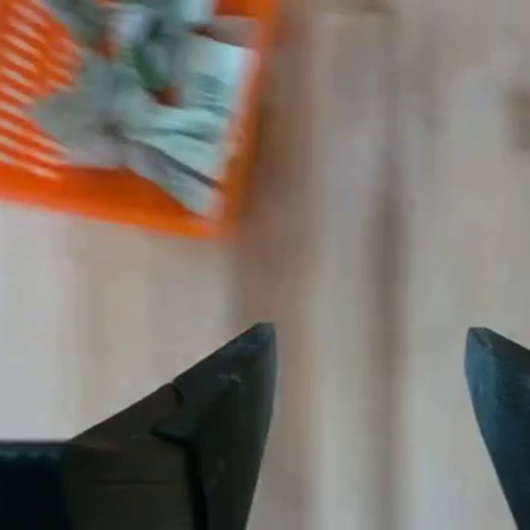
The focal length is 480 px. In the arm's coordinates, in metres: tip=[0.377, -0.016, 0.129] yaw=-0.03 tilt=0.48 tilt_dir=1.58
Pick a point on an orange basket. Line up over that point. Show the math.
Orange basket: pixel (9, 168)
Where the gripper would land: (362, 341)
Gap right in the image ≈ -0.153 m
Gap up in the image ≈ 0.075 m
Image right, in the arm's axes = (cos(yaw), sin(yaw)) = (cos(-0.03), sin(-0.03)) = (1.000, -0.030)
Image up, in the arm's axes = (-sin(yaw), cos(yaw)) = (0.030, 1.000)
Move = gap right · image right + gap up · image up = -0.153 · (1.000, -0.030) + 0.075 · (0.030, 1.000) = (-0.151, 0.080) m
Goal = tip + move = (0.377, -0.016) + (-0.151, 0.080) = (0.226, 0.064) m
Length of the move = √((-0.151)² + 0.080²) = 0.171 m
Lined up to begin with (within 0.02 m)? 0.171 ≥ 0.02, so no
